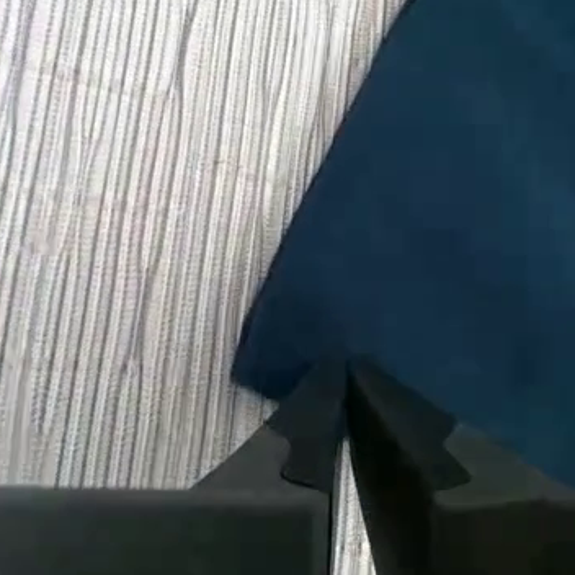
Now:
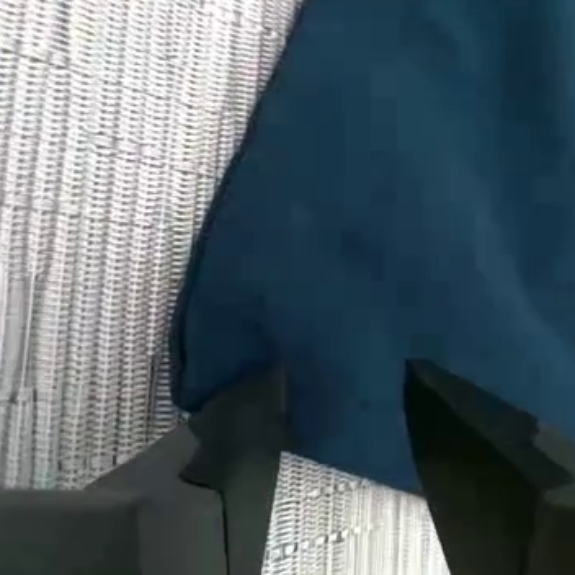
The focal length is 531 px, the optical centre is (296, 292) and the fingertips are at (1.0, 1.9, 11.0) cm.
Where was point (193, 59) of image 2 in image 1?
[286, 89]
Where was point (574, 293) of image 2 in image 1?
out of view
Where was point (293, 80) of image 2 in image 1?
[374, 102]
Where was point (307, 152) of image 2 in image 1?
[390, 166]
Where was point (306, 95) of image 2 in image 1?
[386, 115]
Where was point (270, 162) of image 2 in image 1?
[348, 176]
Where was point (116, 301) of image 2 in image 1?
[212, 293]
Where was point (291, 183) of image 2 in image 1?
[373, 194]
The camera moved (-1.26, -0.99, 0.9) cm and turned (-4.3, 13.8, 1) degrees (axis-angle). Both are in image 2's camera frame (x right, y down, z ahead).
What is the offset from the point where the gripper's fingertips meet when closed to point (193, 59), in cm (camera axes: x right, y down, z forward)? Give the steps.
Same point in image 1: (286, 89)
Lens distortion: small
With the camera's turn undone = (286, 89) rotated by (4.3, -13.8, -1) degrees = (148, 35)
Shift in x = 148 - 193 = -45 px
Pixels from centre = 148 - 296 = -148 px
Depth = (focal length * move right - pixels from centre * move ahead) / shift = (531 * (-1.26) - (-148) * 0.9) / (-45) = (-669.06 - (-133.2)) / (-45) = -535.86 / (-45) = 11.9 cm
Right of the camera = (x - centre x) * depth / focal length = (193 - 296) * 11.9 / 531 = -2.3 cm
Down from the camera = (y - centre y) * depth / focal length = (59 - 292) * 11.9 / 531 = -5.2 cm
From the fingertips = (right, down, depth) - fingertips = (-2.3, -5.2, 11.9) - (1.0, 1.9, 11.0) = (-3.3, -7.1, 0.9) cm
If I closed now, would that point be between the fingertips? no
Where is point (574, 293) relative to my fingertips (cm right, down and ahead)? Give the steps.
Same point in image 1: out of view, so can't triangulate
Depth ≈ 16.8 cm
Right of the camera = (x - centre x) * depth / focal length = (574 - 296) * 16.8 / 531 = 8.8 cm
Down from the camera = (y - centre y) * depth / focal length = (293 - 292) * 16.8 / 531 = 0.0 cm
From the fingertips = (right, down, depth) - fingertips = (8.8, 0.0, 16.8) - (1.0, 1.9, 11.0) = (7.8, -1.9, 5.8) cm
If I closed now, would that point be between the fingertips? no
